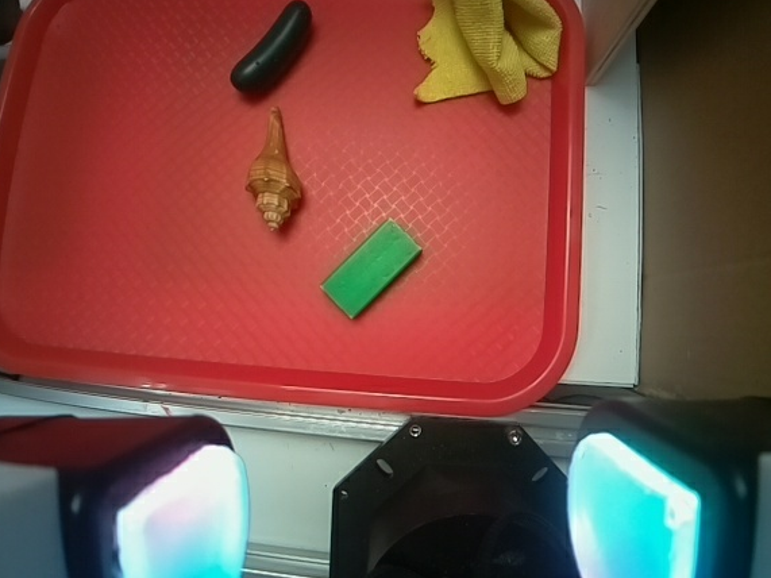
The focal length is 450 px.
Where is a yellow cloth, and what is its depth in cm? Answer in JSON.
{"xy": [489, 26], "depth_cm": 26.0}
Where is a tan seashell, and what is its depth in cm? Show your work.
Location: (276, 180)
Edges: (248, 177), (291, 164)
Size in pixels = sqrt((291 - 248)^2 + (177 - 164)^2) = 45 px
Real size: about 2.8 cm
Distance = focal length * real size / size in pixels = 450 * 2.8 / 45 = 28.0 cm
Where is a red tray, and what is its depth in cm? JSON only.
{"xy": [65, 157], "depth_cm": 30.1}
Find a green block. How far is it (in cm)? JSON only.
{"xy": [370, 266], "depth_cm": 28.3}
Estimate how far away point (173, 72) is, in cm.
30.5
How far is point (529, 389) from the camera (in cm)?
27.3
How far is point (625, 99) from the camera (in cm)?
30.0
